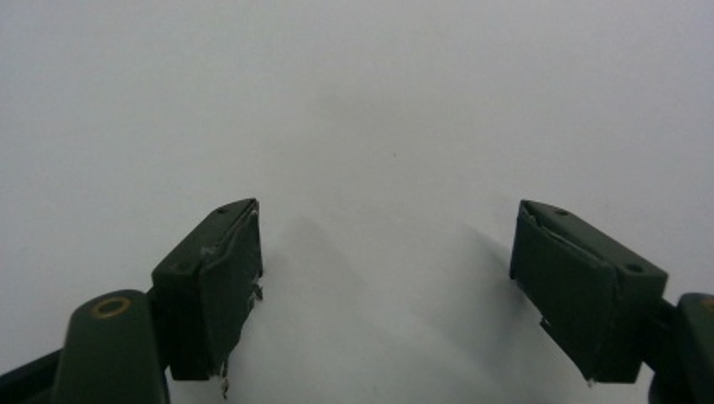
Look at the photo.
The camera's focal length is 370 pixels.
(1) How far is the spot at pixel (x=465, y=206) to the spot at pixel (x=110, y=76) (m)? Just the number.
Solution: 0.142
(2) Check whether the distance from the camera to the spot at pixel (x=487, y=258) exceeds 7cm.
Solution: Yes.
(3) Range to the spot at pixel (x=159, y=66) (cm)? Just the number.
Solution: 14.5
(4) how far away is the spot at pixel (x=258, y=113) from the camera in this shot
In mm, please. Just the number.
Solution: 134
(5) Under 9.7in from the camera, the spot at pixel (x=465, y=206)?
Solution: Yes.
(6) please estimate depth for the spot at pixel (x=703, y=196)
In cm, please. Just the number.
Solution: 12.3
